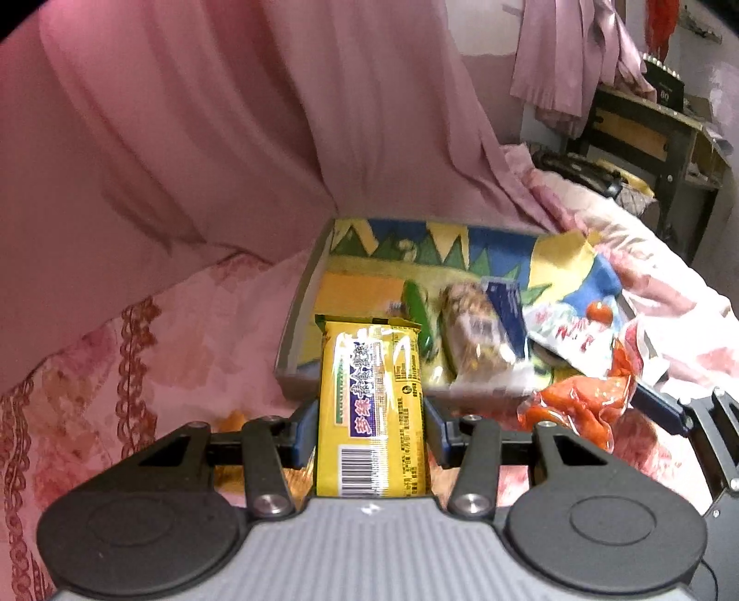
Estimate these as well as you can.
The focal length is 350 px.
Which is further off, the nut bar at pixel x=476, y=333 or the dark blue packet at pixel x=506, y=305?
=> the dark blue packet
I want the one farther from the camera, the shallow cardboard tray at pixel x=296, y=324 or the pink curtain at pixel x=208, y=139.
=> the pink curtain
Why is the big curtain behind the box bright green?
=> The big curtain behind the box is actually pink, not green.
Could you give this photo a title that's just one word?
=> Snacks
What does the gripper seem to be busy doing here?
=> Moving packaged snacks
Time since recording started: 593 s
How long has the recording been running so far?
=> 593 seconds
